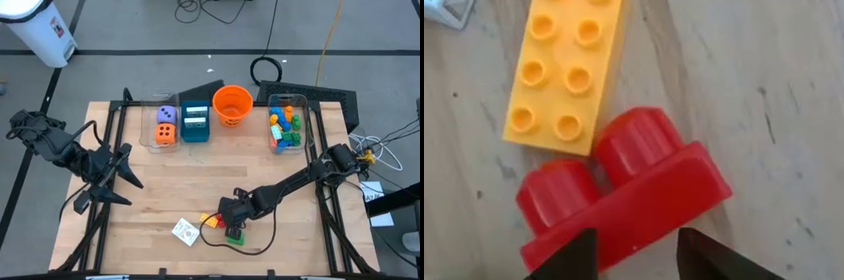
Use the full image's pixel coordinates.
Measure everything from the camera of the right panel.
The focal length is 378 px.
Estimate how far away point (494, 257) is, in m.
0.140
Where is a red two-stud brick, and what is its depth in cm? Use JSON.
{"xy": [621, 204], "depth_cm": 11.1}
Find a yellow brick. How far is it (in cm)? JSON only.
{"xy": [569, 53], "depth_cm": 11.6}
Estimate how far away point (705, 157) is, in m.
0.110
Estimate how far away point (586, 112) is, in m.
0.115
